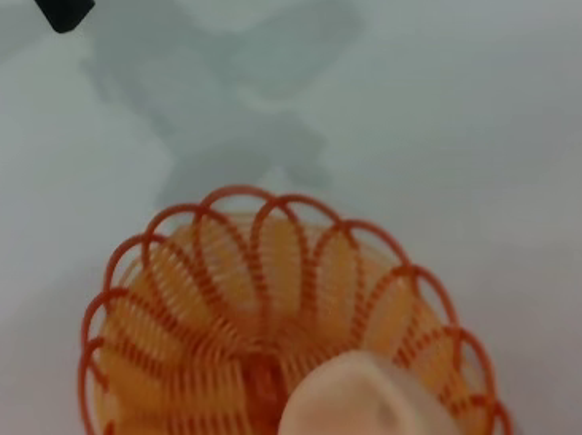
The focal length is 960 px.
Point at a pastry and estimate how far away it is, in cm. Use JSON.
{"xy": [374, 424], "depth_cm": 29.2}
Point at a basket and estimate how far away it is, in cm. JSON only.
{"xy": [204, 329], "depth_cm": 36.7}
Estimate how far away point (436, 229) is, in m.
0.446
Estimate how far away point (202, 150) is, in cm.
50.4
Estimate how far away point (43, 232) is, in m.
0.466
